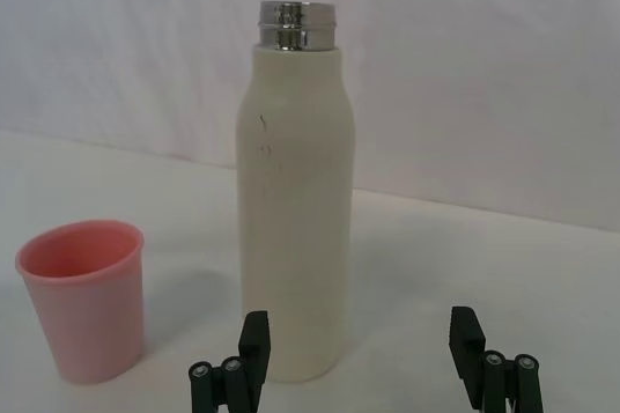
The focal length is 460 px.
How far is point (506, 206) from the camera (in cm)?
52.1
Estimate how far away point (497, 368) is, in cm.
14.6
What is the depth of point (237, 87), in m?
0.559
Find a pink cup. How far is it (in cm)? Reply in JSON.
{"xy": [82, 296], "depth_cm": 25.0}
